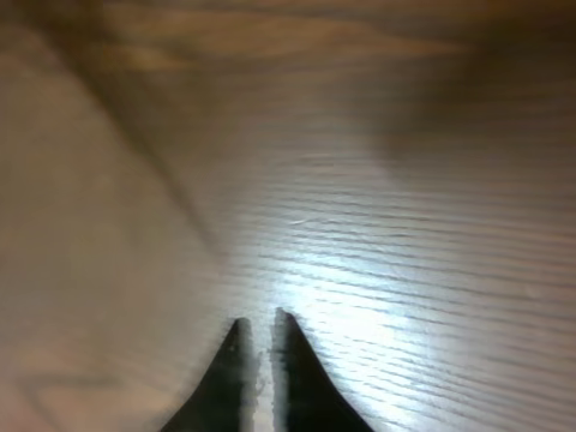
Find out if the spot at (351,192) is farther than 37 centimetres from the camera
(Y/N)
N

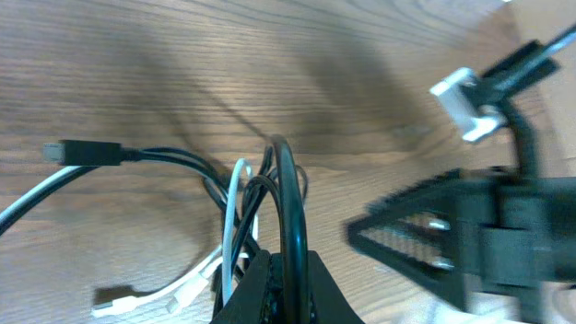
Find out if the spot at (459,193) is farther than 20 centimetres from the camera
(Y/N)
N

